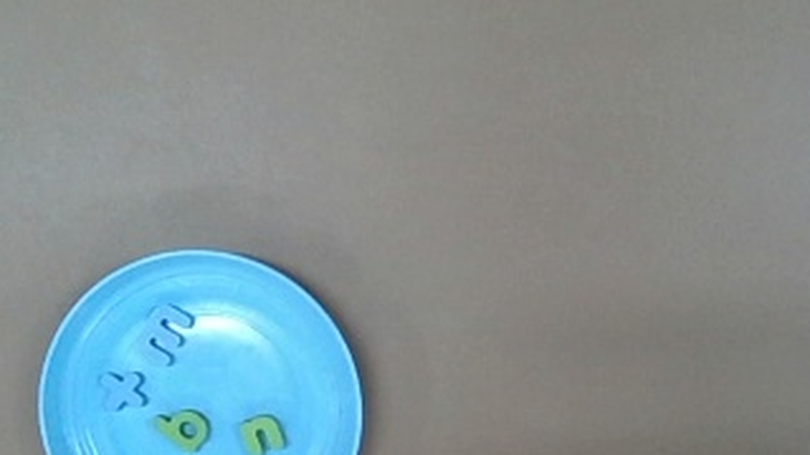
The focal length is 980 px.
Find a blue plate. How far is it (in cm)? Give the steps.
Position in the image: (196, 395)
Edges: (39, 409), (360, 409)
Size in pixels = 360 − 39 = 321 px
Real size ≈ 19.9 cm
Depth = focal length × real size / size in pixels = 980 × 19.9 / 321 = 60.8 cm
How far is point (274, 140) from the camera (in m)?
0.604
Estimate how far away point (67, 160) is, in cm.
60.6
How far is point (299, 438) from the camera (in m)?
0.622
